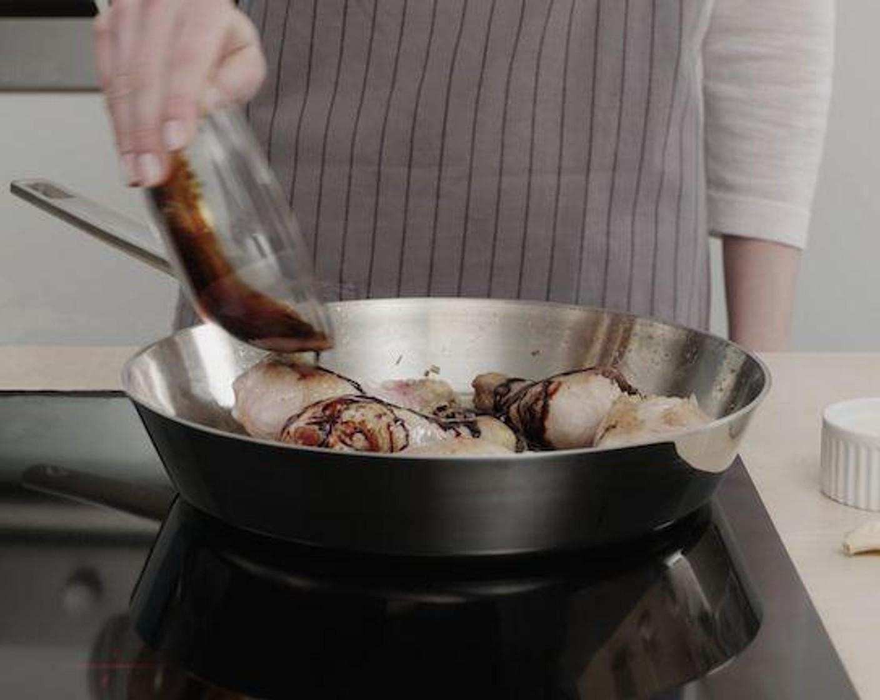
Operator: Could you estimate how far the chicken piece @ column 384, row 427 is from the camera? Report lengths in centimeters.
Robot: 97 cm
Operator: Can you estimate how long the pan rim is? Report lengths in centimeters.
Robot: 27 cm
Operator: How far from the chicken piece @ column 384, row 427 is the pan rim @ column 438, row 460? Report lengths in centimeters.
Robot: 8 cm
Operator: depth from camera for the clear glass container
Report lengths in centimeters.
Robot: 100 cm
